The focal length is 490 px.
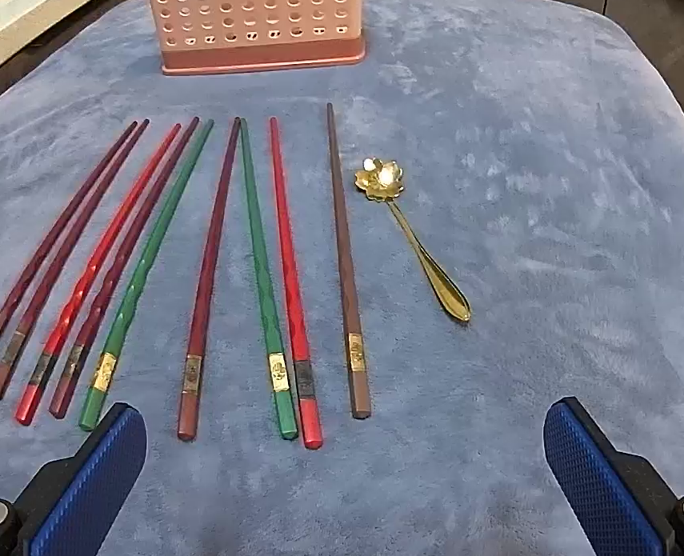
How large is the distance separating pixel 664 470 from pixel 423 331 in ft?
0.44

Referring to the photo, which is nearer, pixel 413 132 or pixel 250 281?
pixel 250 281

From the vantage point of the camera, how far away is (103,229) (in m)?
0.28

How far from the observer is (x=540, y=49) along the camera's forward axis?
16.53 inches

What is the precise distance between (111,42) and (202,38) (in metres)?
0.19

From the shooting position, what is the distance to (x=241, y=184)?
0.30m

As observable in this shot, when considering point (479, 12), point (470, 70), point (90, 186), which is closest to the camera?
point (90, 186)

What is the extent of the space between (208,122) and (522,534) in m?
0.32

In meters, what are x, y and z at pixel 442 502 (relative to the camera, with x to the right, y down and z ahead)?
(0.039, 0.088, 0.177)

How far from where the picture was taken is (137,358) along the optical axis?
22.3 cm

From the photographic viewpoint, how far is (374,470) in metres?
0.19

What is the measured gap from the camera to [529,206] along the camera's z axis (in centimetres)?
27.8

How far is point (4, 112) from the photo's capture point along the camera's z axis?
1.314 ft

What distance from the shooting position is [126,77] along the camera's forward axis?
412 millimetres

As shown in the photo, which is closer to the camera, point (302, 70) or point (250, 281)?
point (250, 281)

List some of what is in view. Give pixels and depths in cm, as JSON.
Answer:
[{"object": "gold spoon", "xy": [411, 237], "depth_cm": 26.7}, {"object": "blue-grey cloth", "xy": [583, 230], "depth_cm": 26.4}]

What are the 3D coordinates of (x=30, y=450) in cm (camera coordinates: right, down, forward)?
(-14.7, 8.1, 19.0)

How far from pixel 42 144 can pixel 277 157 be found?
215mm
